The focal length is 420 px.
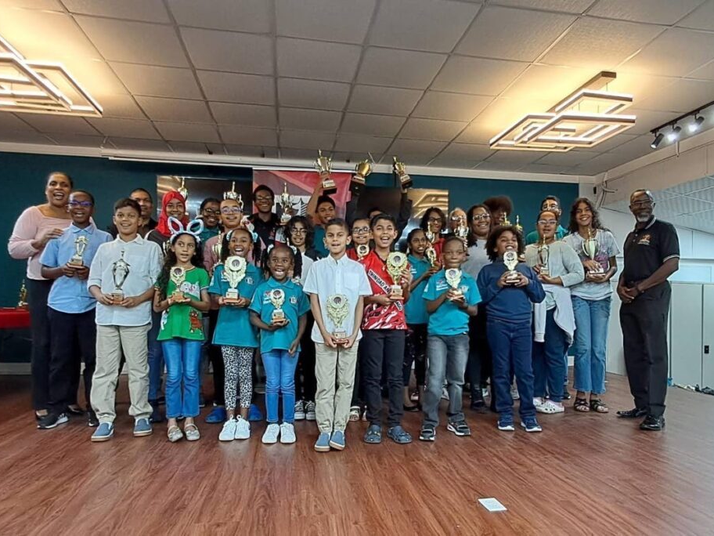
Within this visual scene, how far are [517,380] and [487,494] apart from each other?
1.07 meters

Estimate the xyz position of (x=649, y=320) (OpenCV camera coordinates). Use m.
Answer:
(2.03, 0.37, 2.93)

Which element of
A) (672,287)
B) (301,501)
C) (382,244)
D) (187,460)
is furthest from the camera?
(672,287)

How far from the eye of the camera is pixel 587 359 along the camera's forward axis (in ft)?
10.8

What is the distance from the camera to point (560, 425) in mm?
2961

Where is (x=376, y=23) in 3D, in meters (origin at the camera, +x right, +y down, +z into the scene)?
(0.14, -1.76, 3.02)

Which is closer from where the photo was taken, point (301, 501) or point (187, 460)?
point (301, 501)

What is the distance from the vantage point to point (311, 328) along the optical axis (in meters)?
2.92

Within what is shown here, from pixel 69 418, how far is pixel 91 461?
0.98 m

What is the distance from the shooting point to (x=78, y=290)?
277 cm

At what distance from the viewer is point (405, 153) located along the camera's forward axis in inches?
233

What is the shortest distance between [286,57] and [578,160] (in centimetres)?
464

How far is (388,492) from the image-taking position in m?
1.92

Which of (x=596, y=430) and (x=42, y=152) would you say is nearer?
(x=596, y=430)

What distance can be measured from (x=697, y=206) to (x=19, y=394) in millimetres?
8581

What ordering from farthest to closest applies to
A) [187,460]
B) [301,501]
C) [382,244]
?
1. [382,244]
2. [187,460]
3. [301,501]

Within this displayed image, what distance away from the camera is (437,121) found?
15.7 ft

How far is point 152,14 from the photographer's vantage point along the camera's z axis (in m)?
2.95

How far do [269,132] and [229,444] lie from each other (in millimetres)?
3821

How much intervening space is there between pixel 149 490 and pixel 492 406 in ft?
8.05

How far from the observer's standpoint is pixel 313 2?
2821 mm

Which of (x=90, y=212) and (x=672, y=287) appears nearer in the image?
(x=90, y=212)

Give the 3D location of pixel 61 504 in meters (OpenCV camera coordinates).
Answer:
(-1.27, 1.02, 1.80)
